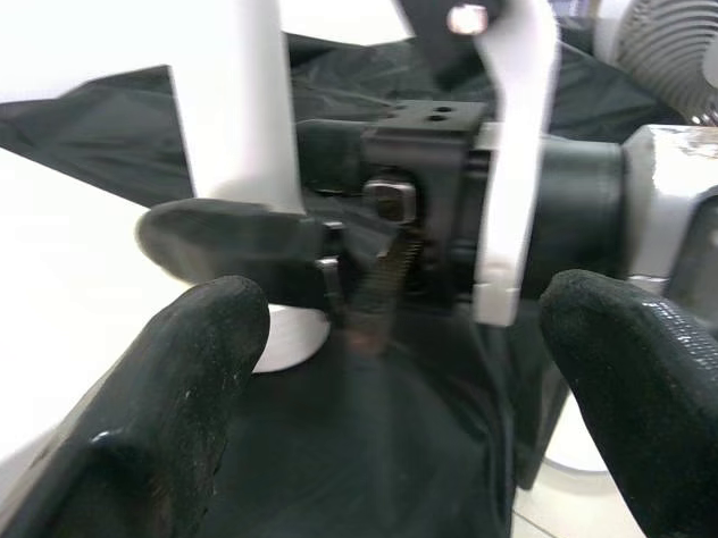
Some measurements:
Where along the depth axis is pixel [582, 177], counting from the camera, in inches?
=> approx. 4.4 in
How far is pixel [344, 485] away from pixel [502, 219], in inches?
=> approx. 4.2 in
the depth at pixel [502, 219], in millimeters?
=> approx. 106 mm
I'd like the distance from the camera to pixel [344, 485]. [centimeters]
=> approx. 15.7 cm
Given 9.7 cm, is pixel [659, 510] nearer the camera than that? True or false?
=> true
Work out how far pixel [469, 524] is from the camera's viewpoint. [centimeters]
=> approx. 15.0 cm
